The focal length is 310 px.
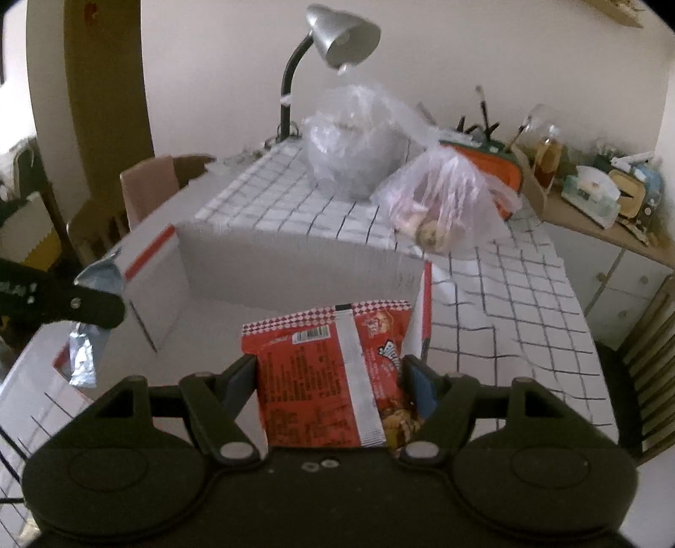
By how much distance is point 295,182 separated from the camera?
645 millimetres

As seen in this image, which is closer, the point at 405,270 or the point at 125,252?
the point at 405,270

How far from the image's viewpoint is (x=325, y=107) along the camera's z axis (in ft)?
1.807

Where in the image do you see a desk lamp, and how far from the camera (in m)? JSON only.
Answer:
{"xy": [333, 38], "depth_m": 0.462}

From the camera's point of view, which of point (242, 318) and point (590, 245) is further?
point (590, 245)

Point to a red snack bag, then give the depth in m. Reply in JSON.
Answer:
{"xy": [333, 374], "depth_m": 0.123}

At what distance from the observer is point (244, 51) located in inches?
29.36

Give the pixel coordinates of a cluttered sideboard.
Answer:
(598,202)

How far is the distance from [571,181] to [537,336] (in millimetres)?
555

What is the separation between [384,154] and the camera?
0.526 m

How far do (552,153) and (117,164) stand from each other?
2.576m

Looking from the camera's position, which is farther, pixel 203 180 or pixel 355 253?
pixel 203 180

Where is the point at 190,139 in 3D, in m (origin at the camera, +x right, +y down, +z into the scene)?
(-0.520, -0.543, 0.980)

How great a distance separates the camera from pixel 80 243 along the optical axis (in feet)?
1.827

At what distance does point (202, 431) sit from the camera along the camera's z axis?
0.203 feet

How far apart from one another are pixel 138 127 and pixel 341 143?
2.368 metres

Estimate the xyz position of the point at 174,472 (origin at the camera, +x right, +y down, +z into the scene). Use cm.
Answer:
(-2.9, 3.4, 4.5)

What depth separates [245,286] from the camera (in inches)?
13.90

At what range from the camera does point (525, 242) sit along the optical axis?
51.5 centimetres

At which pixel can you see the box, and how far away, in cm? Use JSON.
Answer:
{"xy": [295, 269], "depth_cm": 32.4}

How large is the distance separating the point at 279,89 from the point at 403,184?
24.71 inches
